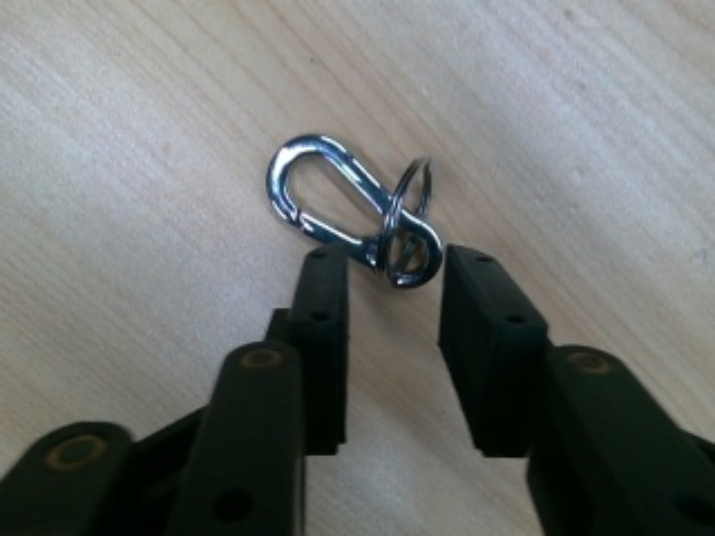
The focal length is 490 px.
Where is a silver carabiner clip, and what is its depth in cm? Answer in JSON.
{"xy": [405, 226], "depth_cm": 12.3}
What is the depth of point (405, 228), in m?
0.12
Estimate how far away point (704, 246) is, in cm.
12.9
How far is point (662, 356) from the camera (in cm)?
13.5
